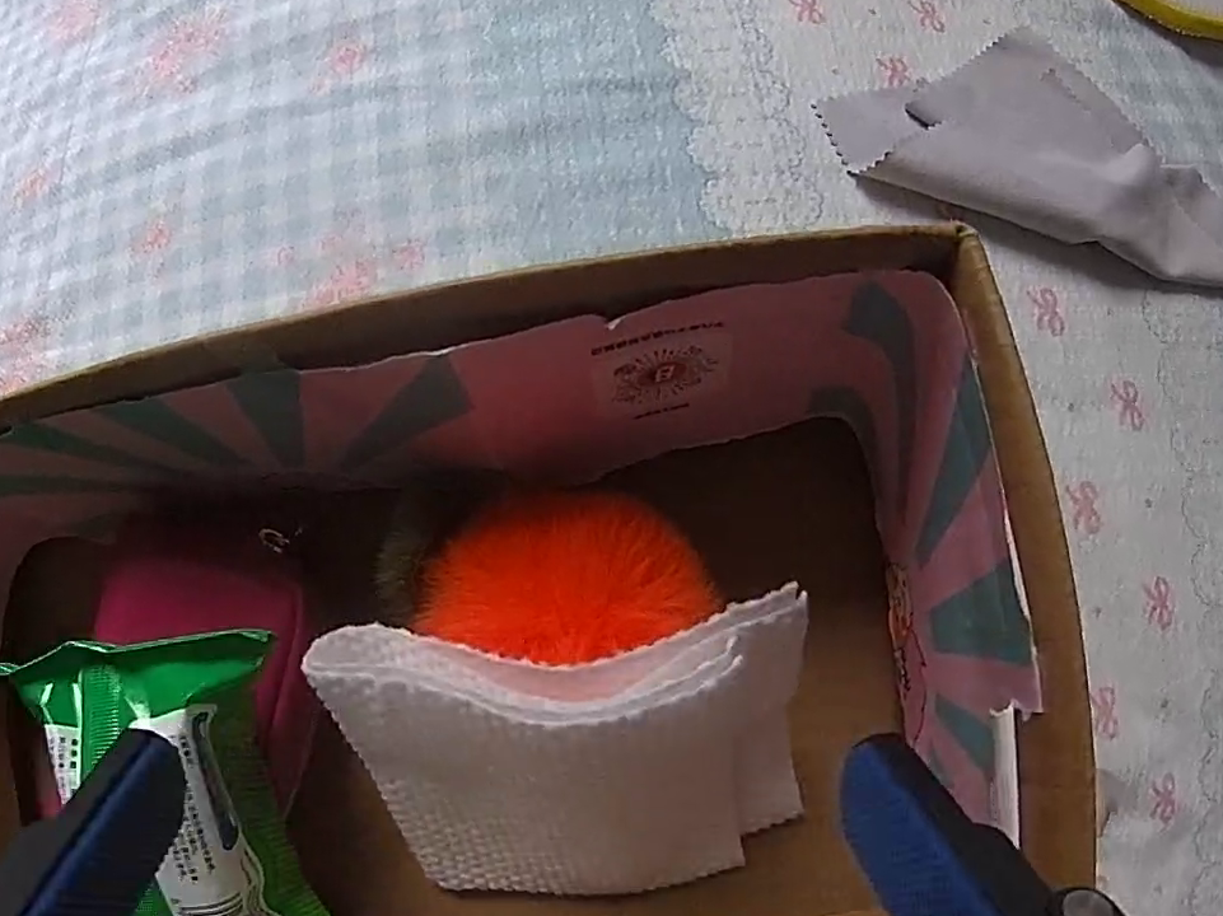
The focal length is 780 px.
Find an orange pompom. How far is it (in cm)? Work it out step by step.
Position in the image: (569, 585)
Edge pixels: (420, 579), (713, 579)
Size in pixels = 713 - 420 = 293 px
True size ~ 6.4 cm
Depth = focal length * true size / size in pixels = 780 * 6.4 / 293 = 17.0 cm
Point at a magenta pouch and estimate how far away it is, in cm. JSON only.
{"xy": [200, 604], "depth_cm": 19.5}
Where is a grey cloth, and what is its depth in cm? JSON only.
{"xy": [1053, 159], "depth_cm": 19.1}
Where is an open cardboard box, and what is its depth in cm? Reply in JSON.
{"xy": [1034, 541], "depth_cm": 10.6}
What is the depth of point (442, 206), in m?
0.244
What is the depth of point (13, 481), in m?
0.190
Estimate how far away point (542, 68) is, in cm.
24.2
